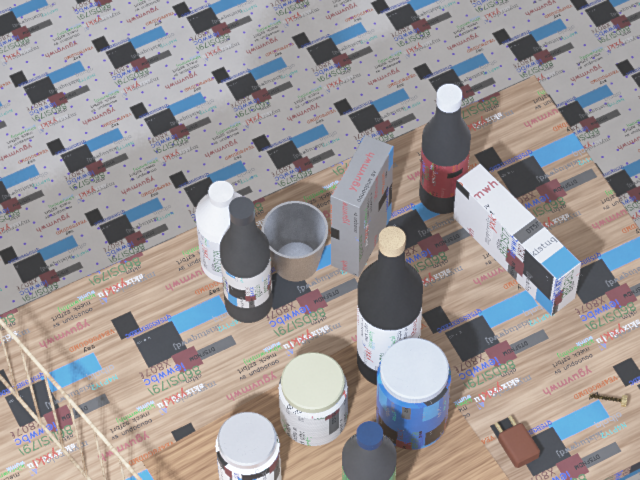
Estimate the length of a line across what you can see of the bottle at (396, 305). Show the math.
Physical size ~ 7.4 cm
Opposite edges: (357, 305), (421, 305)
Apparent size = 421 - 357 = 64 px
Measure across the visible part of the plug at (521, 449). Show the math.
Physical size ~ 4.9 cm
Opposite edges: (508, 428), (529, 462)
Apparent size = sqrt((529 - 508)**2 + (462 - 428)**2) = 40 px
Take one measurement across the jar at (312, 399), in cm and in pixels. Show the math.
Physical size ~ 7.9 cm
Opposite edges: (279, 399), (346, 399)
Apparent size = 346 - 279 = 67 px
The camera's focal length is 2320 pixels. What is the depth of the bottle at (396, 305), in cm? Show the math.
Depth = focal length * physical size / apparent size = 2320 * 7.4 / 64 = 268.2 cm
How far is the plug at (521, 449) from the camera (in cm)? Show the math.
Depth = focal length * physical size / apparent size = 2320 * 4.9 / 40 = 284.2 cm
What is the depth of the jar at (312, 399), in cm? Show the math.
Depth = focal length * physical size / apparent size = 2320 * 7.9 / 67 = 273.6 cm
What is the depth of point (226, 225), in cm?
279.7
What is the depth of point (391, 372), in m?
2.683
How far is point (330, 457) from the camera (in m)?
2.783
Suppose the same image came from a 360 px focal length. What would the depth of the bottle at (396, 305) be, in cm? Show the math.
Depth = focal length * physical size / apparent size = 360 * 7.4 / 64 = 41.6 cm
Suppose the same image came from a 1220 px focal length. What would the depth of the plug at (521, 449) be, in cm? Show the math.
Depth = focal length * physical size / apparent size = 1220 * 4.9 / 40 = 149.4 cm
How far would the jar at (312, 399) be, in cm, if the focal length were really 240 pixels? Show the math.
Depth = focal length * physical size / apparent size = 240 * 7.9 / 67 = 28.3 cm
